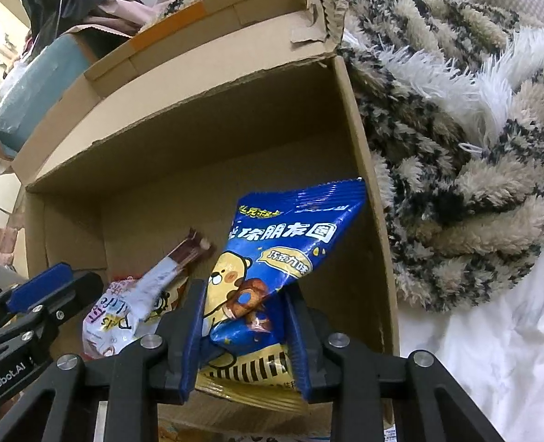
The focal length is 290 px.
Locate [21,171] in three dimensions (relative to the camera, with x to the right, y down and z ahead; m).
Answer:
(-0.238, -0.048, 0.193)

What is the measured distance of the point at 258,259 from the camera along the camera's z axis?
10.2cm

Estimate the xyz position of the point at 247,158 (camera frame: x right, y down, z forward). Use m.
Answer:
(-0.020, -0.052, 0.235)

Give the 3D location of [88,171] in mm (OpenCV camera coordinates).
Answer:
(-146, -40, 193)

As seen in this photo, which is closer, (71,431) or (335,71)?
(71,431)

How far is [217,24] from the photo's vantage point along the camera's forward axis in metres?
0.243

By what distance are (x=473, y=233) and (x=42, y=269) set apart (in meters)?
0.343

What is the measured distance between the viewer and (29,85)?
0.403m

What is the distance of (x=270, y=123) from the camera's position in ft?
0.596

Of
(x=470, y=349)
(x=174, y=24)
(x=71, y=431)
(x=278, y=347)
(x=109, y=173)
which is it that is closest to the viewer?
(x=71, y=431)

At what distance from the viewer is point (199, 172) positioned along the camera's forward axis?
0.248 meters

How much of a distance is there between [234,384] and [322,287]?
125 mm

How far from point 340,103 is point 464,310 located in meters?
0.170

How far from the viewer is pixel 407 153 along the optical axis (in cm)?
19.6

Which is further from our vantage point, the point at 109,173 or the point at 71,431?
the point at 109,173

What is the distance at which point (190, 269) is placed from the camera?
236mm

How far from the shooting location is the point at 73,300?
0.127 m

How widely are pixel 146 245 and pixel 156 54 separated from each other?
0.708ft

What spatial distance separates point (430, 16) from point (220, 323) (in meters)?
0.301

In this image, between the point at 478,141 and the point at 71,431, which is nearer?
the point at 71,431

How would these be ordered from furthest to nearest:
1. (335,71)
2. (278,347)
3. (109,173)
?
1. (109,173)
2. (335,71)
3. (278,347)

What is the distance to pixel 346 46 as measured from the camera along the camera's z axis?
7.28 inches

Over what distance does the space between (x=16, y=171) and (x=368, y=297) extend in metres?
0.325
